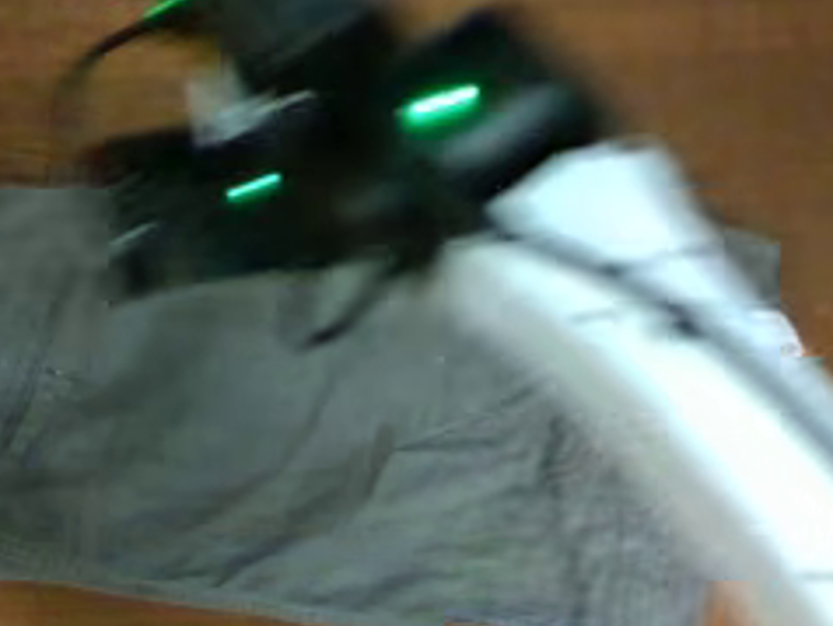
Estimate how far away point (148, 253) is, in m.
0.663
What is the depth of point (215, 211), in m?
0.645
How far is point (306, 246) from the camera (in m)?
0.617
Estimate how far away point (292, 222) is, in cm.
59.7
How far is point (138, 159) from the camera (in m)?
0.656
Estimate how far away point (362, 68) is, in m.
0.533
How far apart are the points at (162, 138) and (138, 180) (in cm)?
2.5
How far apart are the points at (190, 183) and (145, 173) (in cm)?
2.5
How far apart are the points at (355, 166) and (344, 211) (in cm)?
1.5
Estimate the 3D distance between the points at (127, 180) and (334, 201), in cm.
17.9
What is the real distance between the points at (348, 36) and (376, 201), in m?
0.077
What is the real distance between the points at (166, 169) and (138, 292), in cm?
5.4
